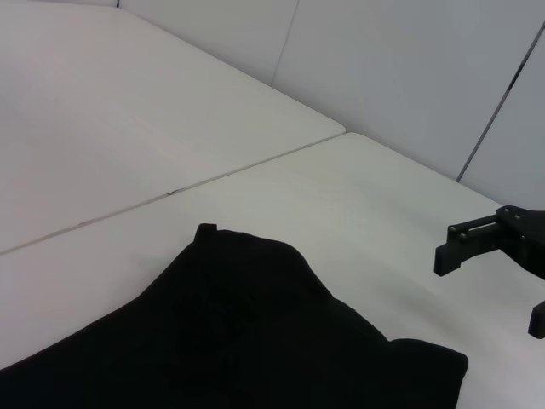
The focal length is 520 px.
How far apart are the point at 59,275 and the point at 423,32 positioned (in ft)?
2.12

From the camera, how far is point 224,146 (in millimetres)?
659

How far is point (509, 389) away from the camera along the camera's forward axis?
1.395 ft

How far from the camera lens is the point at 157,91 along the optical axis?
0.75m

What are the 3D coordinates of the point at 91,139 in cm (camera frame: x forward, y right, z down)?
(56.3, -18.9, -7.4)

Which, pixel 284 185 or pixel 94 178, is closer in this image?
pixel 94 178

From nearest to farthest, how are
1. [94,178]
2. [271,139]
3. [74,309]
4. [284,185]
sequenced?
[74,309]
[94,178]
[284,185]
[271,139]

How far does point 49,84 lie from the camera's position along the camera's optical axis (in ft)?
2.13

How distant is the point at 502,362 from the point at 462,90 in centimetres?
46.0

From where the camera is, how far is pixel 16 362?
0.30m

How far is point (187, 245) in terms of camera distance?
425 mm

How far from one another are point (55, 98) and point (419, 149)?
0.55m

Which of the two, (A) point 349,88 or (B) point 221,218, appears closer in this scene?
(B) point 221,218

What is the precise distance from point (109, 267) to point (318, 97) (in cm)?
60.5

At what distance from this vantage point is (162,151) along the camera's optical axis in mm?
593

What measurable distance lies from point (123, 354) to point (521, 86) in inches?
26.09

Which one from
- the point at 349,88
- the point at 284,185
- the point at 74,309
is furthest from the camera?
the point at 349,88

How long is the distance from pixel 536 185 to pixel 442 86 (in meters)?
0.20

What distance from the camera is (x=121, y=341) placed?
0.34 metres

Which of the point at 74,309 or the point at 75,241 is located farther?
the point at 75,241

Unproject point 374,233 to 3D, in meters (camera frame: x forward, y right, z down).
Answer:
(0.589, 0.122, 0.029)

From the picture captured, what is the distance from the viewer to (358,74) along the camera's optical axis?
34.00 inches

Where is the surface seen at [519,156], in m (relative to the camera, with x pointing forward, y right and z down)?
(0.768, 0.369, -0.076)
